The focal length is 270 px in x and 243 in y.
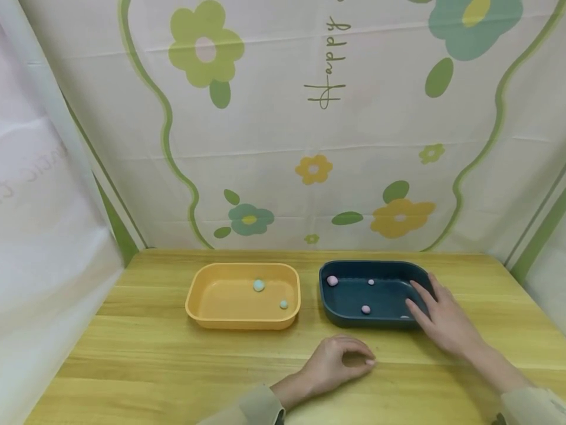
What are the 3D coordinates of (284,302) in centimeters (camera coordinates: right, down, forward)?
(0.2, 23.0, 62.7)

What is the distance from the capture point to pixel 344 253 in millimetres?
782

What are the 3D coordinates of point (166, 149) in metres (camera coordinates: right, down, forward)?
(-0.252, -0.149, 0.576)

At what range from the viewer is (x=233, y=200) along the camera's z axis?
26.51 inches

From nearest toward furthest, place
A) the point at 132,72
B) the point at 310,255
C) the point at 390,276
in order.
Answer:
the point at 132,72
the point at 390,276
the point at 310,255

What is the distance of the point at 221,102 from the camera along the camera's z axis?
511 millimetres

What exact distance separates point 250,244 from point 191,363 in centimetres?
35.3

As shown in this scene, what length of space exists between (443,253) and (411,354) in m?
0.350

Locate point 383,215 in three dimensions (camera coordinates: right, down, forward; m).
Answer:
(0.248, 0.008, 0.693)

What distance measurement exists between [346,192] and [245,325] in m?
0.399

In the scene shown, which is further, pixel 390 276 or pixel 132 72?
pixel 390 276

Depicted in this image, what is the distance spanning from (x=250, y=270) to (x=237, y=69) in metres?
0.503

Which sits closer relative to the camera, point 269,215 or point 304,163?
point 304,163

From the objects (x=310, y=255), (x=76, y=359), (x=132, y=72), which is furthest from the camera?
(x=310, y=255)

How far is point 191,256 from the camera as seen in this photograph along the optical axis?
77.9 cm

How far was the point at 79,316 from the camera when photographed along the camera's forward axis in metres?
0.572

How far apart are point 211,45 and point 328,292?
616 mm

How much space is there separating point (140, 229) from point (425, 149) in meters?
0.752

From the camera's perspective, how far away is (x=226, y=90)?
495 millimetres

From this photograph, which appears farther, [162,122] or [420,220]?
[420,220]

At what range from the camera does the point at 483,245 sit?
74.9cm

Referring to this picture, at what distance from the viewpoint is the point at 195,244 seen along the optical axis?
79.4cm

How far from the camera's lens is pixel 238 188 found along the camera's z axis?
0.645m
